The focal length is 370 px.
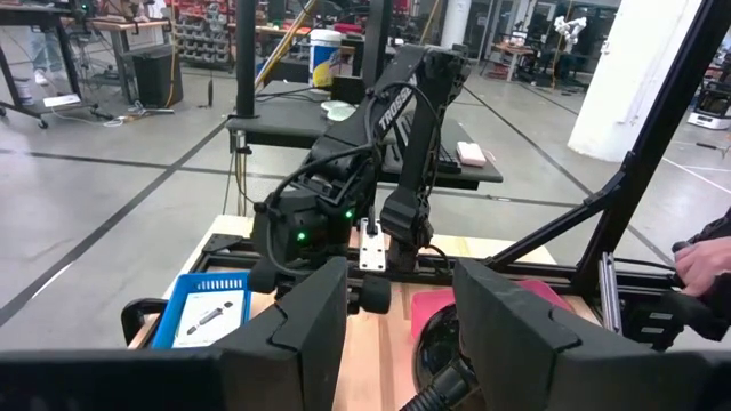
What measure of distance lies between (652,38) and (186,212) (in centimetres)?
402.8

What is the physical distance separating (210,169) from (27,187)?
3.599 ft

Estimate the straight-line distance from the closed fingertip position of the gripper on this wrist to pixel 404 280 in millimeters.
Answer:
601

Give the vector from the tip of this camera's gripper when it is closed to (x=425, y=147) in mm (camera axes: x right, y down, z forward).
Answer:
(80, -116, 480)

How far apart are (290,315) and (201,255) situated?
0.680m

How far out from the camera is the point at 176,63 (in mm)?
3818

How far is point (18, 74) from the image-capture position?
10.877 ft

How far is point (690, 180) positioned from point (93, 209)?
5136mm

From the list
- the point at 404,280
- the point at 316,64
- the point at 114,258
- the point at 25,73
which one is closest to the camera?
the point at 404,280

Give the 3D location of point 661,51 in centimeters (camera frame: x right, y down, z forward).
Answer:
(257.0, -137.5, 320.4)

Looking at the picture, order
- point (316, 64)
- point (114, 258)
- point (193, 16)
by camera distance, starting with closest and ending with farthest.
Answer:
point (316, 64) < point (114, 258) < point (193, 16)

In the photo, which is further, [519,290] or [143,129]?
[143,129]

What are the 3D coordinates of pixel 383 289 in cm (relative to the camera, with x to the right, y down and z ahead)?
(1.8, 10.2, 46.8)

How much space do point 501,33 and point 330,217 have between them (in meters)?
5.963

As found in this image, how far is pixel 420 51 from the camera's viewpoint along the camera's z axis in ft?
1.622

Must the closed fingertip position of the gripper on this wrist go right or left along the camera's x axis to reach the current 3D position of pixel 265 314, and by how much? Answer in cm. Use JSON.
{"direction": "left", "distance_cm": 2.9}

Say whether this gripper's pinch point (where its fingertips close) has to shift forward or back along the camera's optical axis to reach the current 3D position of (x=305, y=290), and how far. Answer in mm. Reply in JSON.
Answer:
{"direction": "back", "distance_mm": 28}

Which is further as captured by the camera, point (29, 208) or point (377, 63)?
point (29, 208)

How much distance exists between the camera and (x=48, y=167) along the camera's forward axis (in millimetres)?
2591

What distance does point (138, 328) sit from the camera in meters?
0.546

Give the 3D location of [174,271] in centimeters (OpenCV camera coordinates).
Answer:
(-96.8, 31.0, 182.8)

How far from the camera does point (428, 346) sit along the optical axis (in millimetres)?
349

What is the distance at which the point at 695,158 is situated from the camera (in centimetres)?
433.4

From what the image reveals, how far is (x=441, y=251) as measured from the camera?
2.363 feet

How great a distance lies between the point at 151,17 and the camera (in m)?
4.057

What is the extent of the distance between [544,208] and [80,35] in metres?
4.564

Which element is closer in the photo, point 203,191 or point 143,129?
point 203,191
